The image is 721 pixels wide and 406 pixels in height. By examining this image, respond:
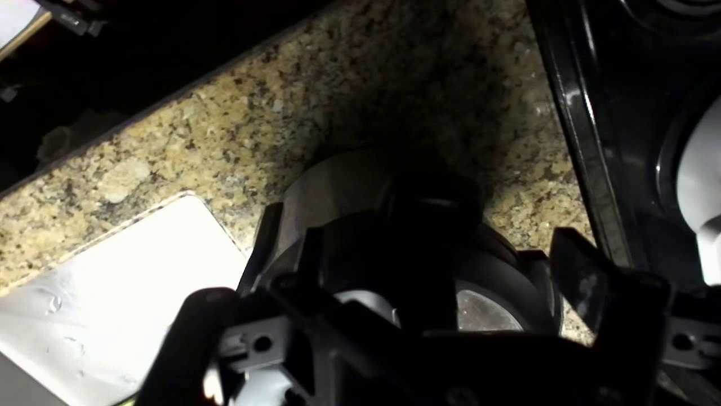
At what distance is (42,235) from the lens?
46.2cm

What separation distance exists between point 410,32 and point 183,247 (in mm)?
480

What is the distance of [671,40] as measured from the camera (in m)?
0.404

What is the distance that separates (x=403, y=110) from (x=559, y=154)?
194mm

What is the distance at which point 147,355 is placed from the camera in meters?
0.748

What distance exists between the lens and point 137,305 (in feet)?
2.293

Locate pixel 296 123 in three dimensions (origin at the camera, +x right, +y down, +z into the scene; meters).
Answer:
(-0.071, -0.085, 0.437)

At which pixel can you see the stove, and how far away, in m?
(642, 113), 0.435 m

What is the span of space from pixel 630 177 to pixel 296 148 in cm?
37.8

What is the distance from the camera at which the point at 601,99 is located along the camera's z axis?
43.9cm

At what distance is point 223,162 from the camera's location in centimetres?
44.7

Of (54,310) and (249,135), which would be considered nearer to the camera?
(249,135)

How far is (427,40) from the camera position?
415 mm

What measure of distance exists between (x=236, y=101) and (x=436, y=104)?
209 millimetres

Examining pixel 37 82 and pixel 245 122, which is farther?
pixel 37 82

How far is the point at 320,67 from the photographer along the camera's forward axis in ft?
1.364

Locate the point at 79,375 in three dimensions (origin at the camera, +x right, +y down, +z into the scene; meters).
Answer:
(-0.516, 0.311, 0.750)

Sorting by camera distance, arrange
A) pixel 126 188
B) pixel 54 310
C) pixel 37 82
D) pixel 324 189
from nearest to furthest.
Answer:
pixel 324 189
pixel 126 188
pixel 37 82
pixel 54 310
